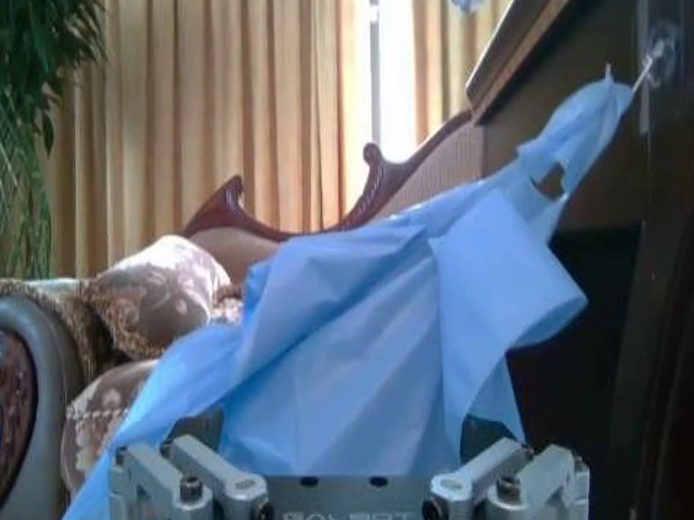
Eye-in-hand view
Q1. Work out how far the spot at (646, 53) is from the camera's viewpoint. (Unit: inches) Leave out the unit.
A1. 10.6

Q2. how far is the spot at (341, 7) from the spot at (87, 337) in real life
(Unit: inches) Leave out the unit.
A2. 73.5

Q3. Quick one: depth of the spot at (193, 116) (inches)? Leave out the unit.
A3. 101.2

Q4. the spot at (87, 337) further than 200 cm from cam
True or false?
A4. False.

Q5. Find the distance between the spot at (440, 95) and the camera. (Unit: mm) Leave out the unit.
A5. 2515

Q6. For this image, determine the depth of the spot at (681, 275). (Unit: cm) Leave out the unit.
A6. 23.6

